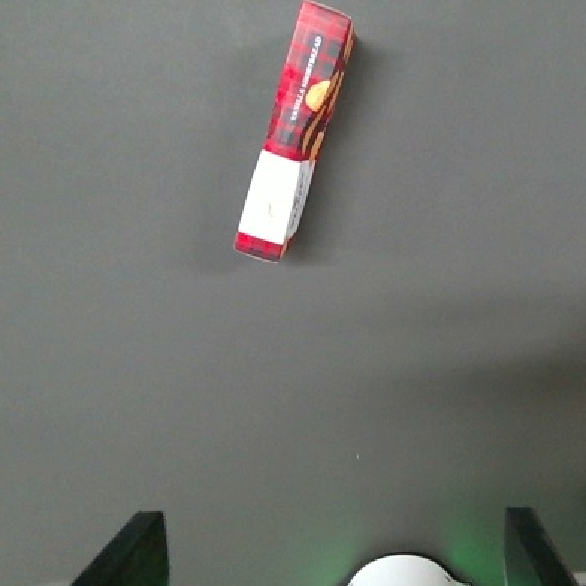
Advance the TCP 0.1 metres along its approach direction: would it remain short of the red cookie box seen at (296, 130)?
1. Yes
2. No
1
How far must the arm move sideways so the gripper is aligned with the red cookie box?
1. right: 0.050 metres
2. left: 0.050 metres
2
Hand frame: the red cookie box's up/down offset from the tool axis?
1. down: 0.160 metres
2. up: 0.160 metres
2
